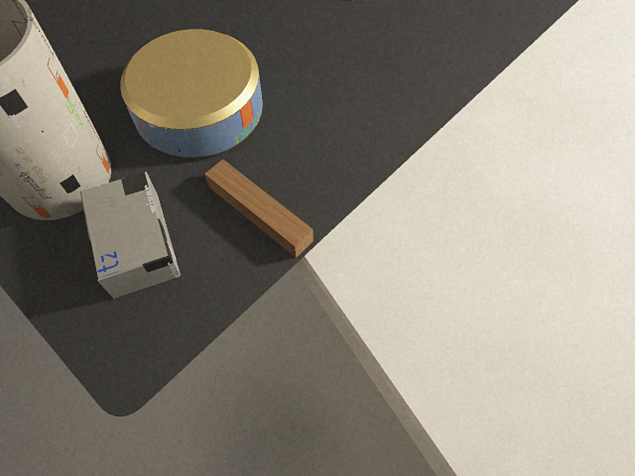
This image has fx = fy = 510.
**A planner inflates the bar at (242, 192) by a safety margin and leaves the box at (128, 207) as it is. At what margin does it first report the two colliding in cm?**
3.1

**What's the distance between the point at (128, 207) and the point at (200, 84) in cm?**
8.8

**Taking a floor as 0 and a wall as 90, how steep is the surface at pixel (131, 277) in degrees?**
90

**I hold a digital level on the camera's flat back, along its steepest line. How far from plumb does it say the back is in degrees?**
61

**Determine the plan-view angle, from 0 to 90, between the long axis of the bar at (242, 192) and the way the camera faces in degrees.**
48

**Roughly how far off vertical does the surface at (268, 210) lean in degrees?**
90

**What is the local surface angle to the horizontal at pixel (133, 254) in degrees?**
0

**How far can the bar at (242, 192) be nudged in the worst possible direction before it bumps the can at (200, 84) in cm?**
1.3

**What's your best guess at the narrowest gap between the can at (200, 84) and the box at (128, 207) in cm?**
2.8

